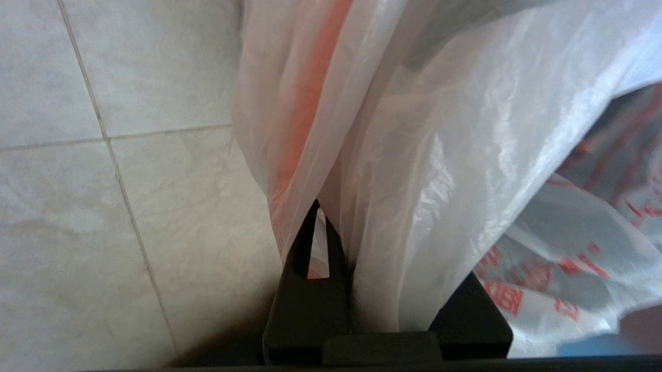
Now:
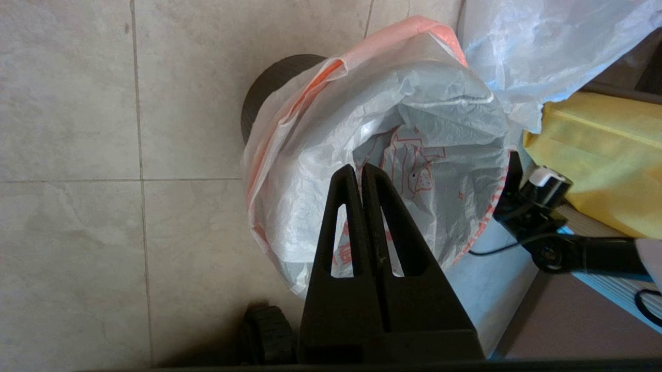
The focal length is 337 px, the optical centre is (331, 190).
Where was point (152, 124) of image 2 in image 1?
[99, 46]
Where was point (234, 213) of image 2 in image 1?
[249, 172]
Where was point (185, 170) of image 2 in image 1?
[169, 118]
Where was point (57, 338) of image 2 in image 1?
[52, 346]
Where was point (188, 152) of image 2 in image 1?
[167, 88]
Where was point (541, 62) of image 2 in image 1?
out of view
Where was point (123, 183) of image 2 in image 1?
[80, 146]
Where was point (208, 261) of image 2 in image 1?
[224, 236]
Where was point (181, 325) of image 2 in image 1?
[203, 311]
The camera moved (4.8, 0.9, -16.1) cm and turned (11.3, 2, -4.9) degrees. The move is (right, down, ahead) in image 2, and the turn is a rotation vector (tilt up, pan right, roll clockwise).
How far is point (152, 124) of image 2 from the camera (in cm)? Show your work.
In image 1: (99, 46)
Lens distortion: small
Without the rotation = (99, 46) rotated by (-11.3, -2, 4.9) degrees = (108, 99)
Parallax in x = 108 - 152 = -44 px
Pixels from centre = 108 - 331 = -223 px
Depth = (focal length · move right - pixels from centre · move ahead) / parallax = (337 · 4.8 - (-223) · (-16.1)) / (-44) = (1617.6 - 3590.3) / (-44) = -1972.7 / (-44) = 44.8 cm
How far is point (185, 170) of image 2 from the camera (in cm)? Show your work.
In image 1: (169, 118)
Lens distortion: small
Without the rotation = (169, 118) rotated by (-11.3, -2, 4.9) degrees = (163, 171)
Parallax in x = 163 - 185 = -22 px
Pixels from centre = 163 - 331 = -168 px
Depth = (focal length · move right - pixels from centre · move ahead) / parallax = (337 · 4.8 - (-168) · (-16.1)) / (-22) = (1617.6 - 2704.8) / (-22) = -1087.2 / (-22) = 49.4 cm
